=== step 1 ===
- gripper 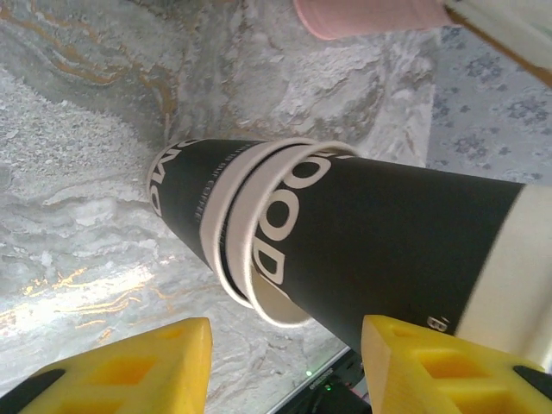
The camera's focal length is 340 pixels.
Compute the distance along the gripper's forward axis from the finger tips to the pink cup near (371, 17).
208 mm
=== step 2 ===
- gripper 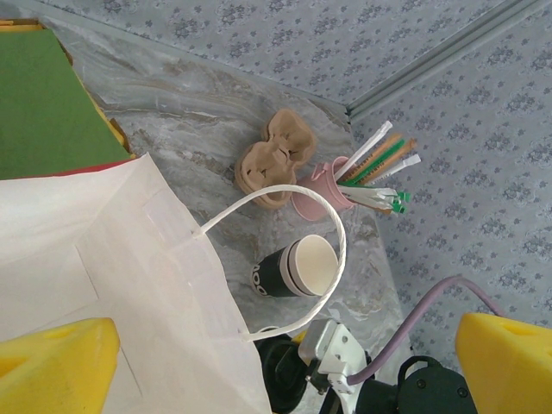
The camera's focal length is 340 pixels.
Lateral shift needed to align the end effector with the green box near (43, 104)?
left by 275 mm
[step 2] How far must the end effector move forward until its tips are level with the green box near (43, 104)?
323 mm
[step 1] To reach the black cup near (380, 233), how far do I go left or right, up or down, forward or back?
right by 28 mm; up by 21 mm; forward by 20 mm
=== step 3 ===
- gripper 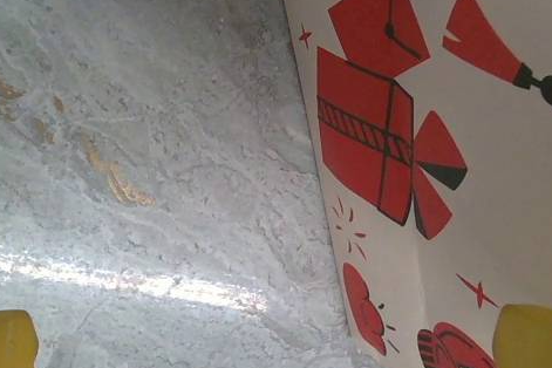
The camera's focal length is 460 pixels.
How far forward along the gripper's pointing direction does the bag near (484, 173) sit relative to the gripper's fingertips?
20 mm
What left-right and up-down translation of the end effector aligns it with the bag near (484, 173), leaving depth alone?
right by 48 mm; up by 26 mm
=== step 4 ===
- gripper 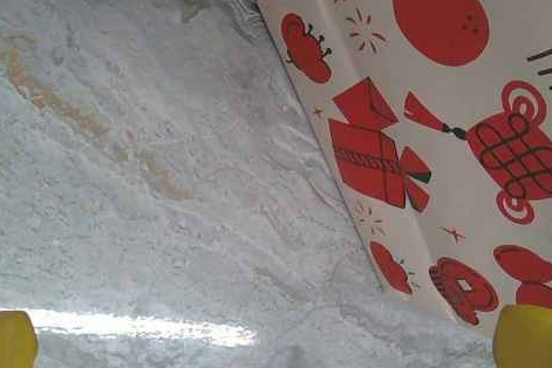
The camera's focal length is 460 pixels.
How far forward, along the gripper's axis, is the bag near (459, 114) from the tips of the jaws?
99 mm
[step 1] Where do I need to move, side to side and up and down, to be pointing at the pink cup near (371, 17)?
right by 62 mm; up by 91 mm
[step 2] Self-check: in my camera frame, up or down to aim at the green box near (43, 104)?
up
